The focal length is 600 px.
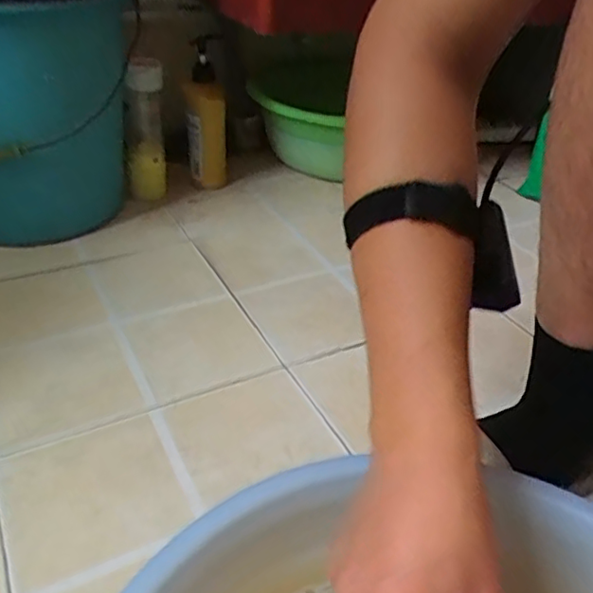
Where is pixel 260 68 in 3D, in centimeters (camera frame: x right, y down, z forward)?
(-6.3, -40.4, 106.9)

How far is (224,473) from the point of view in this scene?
0.543 m

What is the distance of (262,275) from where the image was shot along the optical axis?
0.809 metres

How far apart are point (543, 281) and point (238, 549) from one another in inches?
10.48

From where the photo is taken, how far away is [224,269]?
825mm

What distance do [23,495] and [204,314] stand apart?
11.19 inches

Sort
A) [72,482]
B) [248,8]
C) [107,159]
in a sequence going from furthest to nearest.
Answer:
[107,159] > [248,8] > [72,482]

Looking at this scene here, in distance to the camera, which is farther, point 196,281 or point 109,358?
point 196,281

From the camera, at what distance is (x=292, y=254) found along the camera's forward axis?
2.798ft

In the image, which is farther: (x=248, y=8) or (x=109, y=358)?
(x=248, y=8)

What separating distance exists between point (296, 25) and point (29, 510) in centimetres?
62.1

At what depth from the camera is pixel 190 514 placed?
51.2 cm

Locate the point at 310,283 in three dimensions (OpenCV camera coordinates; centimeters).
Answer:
(1.8, -1.7, 78.5)

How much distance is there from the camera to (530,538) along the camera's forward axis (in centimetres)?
39.0

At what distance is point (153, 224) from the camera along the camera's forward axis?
0.876 meters

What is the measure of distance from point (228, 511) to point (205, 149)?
717mm

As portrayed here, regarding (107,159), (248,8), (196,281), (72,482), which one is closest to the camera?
(72,482)

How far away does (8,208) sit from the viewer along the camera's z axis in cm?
90.3

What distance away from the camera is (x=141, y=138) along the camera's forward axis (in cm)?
92.3

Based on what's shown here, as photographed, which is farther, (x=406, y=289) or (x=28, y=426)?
(x=28, y=426)

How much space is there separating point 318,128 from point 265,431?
545mm

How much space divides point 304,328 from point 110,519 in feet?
0.997

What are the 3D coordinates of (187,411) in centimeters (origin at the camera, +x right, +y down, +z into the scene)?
(-10.9, 11.5, 60.1)
